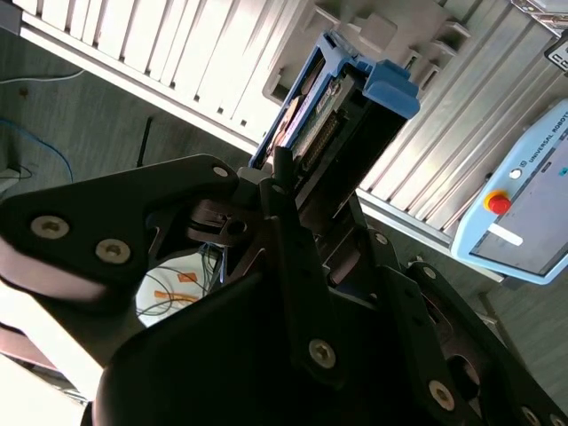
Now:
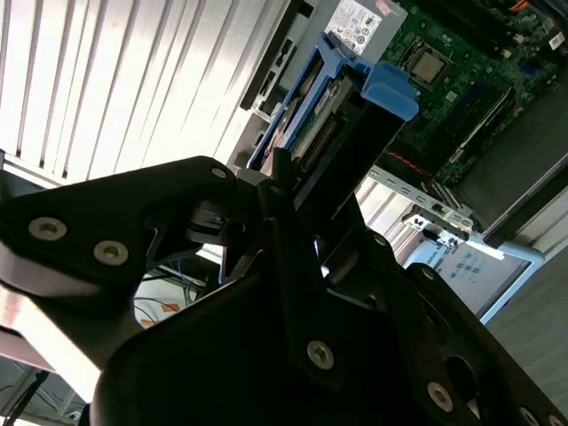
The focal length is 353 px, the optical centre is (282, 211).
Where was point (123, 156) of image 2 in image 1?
[170, 12]
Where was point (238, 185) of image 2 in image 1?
on the gripper
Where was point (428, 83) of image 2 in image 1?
out of view
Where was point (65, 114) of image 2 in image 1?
out of view
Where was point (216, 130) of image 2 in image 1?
out of view
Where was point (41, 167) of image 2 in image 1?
[66, 32]
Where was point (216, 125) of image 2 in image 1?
out of view
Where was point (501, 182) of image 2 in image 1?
out of view
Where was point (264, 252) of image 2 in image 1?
on the gripper
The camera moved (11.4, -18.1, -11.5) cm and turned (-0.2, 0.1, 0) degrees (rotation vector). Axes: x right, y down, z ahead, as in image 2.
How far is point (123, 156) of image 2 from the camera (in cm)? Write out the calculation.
Same point in image 1: (170, 12)
Lens distortion: small
Without the rotation = (170, 12) rotated by (0.2, -0.1, 0) degrees = (169, 10)
Parallax in y = 10 − 156 = -146 px
Pixels from centre = 10 − 211 = -201 px
Depth = (focal length × move down − pixels from centre × move ahead) ÷ parallax = (353 × (-18.1) − (-201) × (-11.5)) ÷ (-146) = (-6389.3 − 2311.5) ÷ (-146) = -8700.8 ÷ (-146) = 59.6 cm
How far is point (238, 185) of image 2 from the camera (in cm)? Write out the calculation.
Same point in image 1: it moves with the camera, so can't triangulate
Estimated depth ≈ 11.5 cm
